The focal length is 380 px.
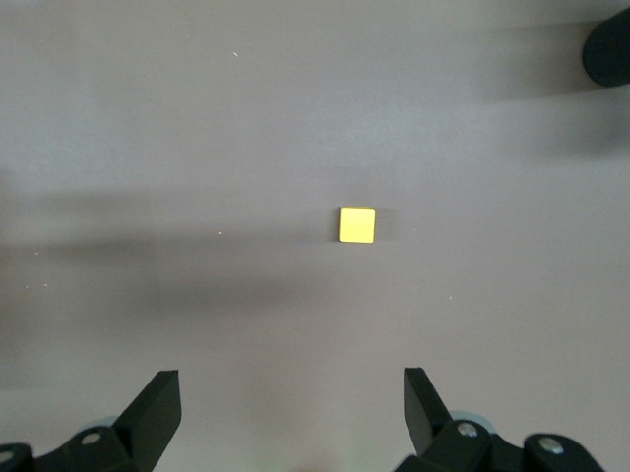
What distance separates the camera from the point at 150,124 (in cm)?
59.2

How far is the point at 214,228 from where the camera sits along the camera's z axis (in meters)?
0.617

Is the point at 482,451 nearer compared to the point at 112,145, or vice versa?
the point at 482,451

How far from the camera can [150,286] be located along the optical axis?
2.090 ft

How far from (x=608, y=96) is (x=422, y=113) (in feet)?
0.907

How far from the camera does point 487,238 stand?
0.605m

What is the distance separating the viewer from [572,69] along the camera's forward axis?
55.9 cm

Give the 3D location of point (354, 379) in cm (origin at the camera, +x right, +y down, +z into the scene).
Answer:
(6.5, 24.4, 65.4)

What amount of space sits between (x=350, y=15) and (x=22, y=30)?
497mm

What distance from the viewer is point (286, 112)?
58.3 cm

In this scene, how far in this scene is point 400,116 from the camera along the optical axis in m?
0.579

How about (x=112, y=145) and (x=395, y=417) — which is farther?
(x=395, y=417)

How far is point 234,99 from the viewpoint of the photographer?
582mm

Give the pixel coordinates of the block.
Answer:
(355, 225)

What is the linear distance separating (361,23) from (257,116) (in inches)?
8.12

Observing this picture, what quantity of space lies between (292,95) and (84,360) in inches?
22.74

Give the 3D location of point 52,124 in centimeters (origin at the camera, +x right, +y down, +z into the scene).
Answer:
(-41.8, -17.9, 59.6)

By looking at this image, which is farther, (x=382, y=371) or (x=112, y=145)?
(x=382, y=371)
